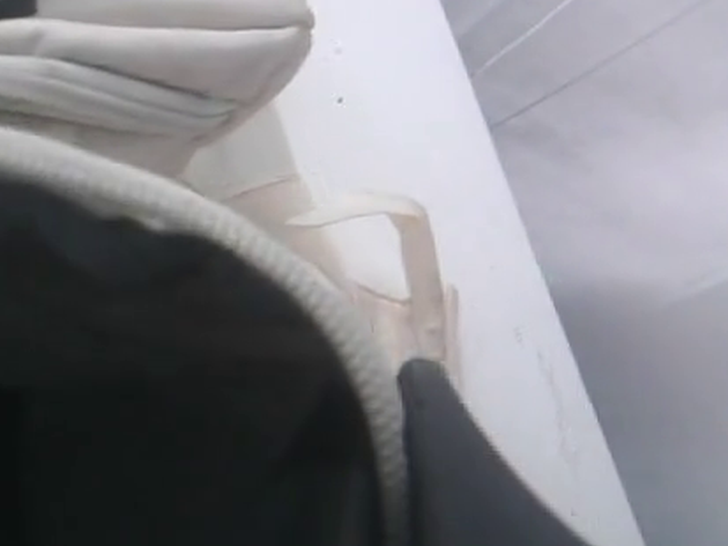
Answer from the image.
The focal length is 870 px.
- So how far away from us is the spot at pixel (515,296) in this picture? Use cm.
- 53.4 cm
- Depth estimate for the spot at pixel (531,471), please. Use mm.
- 497 mm
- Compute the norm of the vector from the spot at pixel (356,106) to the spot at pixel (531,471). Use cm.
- 23.0 cm
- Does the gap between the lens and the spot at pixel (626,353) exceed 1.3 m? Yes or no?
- No
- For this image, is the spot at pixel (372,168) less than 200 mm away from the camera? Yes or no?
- No
